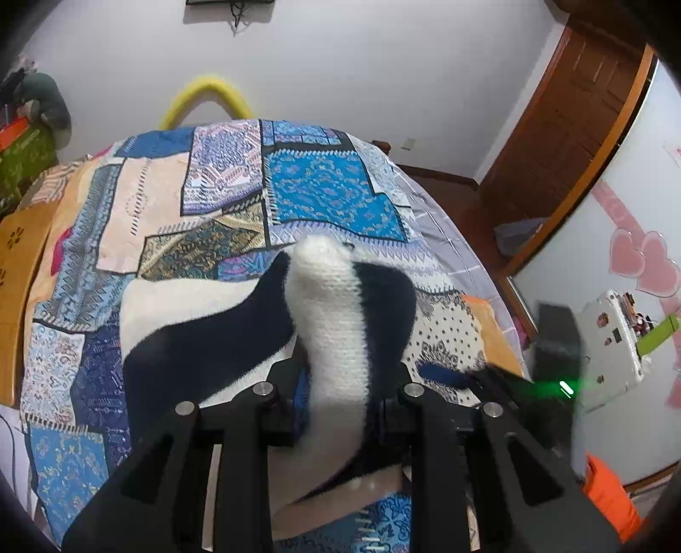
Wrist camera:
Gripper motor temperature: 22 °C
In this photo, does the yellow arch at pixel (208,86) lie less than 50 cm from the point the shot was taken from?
no
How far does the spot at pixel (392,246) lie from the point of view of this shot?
It's about 46.0 cm away.
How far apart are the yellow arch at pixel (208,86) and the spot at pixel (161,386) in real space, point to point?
134.3 cm
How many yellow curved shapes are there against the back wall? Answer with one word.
One
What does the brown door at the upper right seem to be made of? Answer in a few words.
Brown wood
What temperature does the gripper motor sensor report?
The gripper motor sensor reports 22 °C.
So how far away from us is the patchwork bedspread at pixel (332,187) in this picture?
Around 52.3 cm.
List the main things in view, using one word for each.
Bedspread, knitwear, gripper, wall, door, hearts
